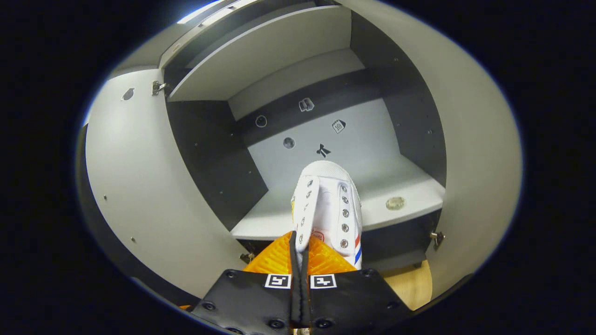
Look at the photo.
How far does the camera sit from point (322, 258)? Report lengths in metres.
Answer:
0.091
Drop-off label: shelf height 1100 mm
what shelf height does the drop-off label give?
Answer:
1100 mm
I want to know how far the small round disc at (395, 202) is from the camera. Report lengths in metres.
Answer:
0.212
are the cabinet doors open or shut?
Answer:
Open
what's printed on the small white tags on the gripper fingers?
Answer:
Black square fiducial-style markers
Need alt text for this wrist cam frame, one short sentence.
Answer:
A gripper holds a white shoe in front of a grey and white cabinet.
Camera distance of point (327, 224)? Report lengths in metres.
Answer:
0.134
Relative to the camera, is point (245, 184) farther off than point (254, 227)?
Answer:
yes
